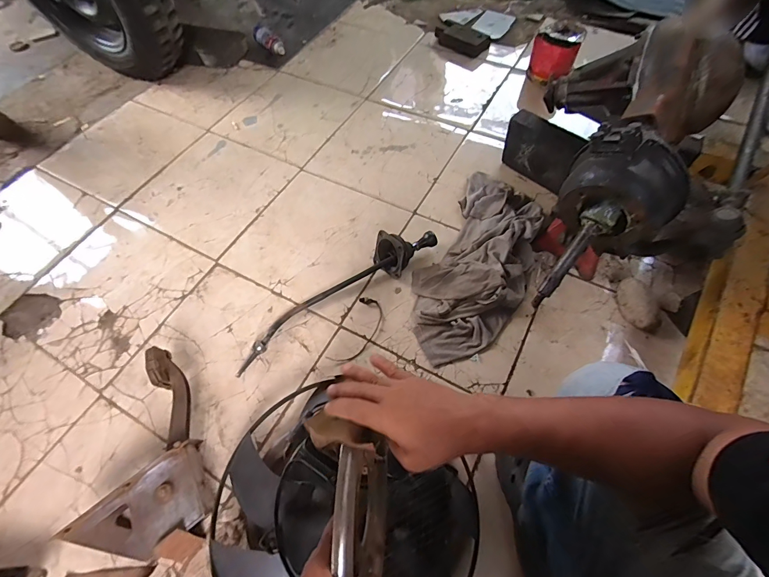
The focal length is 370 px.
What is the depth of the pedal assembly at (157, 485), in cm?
75.3
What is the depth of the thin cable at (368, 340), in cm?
91.8
